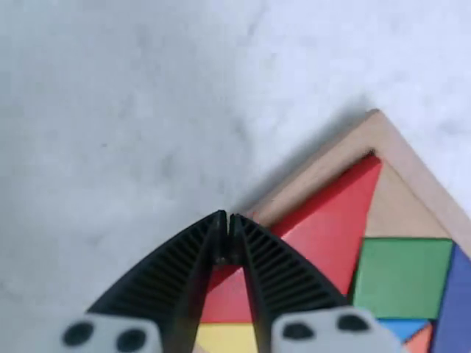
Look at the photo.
(1) will need to grip the green square, how wide is it
(1) 38 mm
(2) 26 mm
(3) 55 mm
(4) 81 mm
Solution: (1)
(2) How distant is the tan triangle near (x=397, y=213) from the green square near (x=403, y=275)?
(1) 16 mm
(2) 27 mm
Solution: (2)
